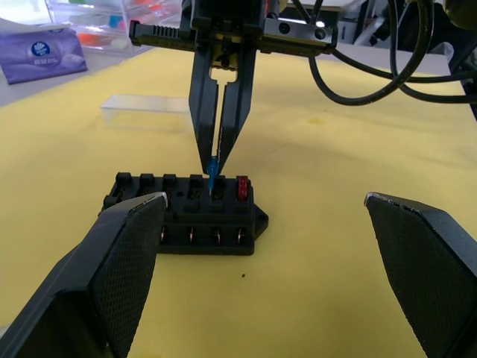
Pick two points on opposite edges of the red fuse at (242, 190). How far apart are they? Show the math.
True size ≈ 1.5 cm
Edges: (242, 176), (242, 200)
Apparent size = 200 - 176 = 24 px
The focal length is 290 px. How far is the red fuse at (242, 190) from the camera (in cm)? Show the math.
Depth = focal length · true size / apparent size = 290 · 1.5 / 24 = 18.1 cm
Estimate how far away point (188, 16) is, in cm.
17.4
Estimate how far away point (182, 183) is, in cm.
18.8
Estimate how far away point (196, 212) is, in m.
0.172
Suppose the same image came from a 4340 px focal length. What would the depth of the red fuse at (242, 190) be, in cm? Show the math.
Depth = focal length · true size / apparent size = 4340 · 1.5 / 24 = 271.2 cm
